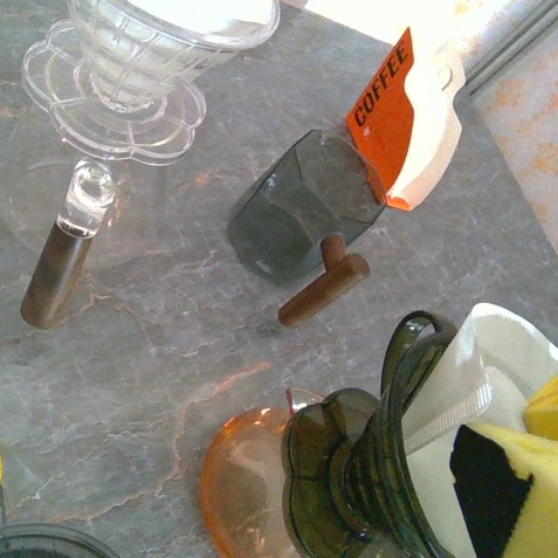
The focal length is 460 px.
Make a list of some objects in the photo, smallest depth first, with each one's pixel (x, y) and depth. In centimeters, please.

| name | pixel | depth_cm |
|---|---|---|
| dark green coffee dripper | [349, 486] | 19.8 |
| gray glass mug | [319, 188] | 31.5 |

